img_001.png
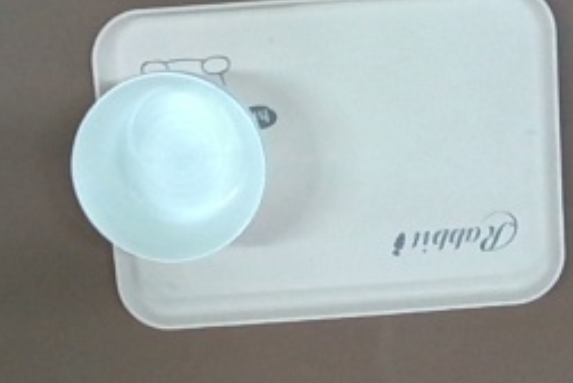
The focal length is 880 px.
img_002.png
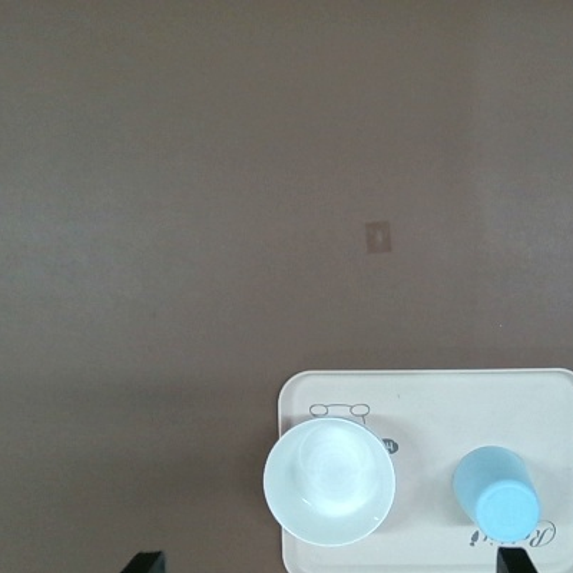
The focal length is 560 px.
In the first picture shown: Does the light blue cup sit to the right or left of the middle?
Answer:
left
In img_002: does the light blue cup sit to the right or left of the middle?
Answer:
right
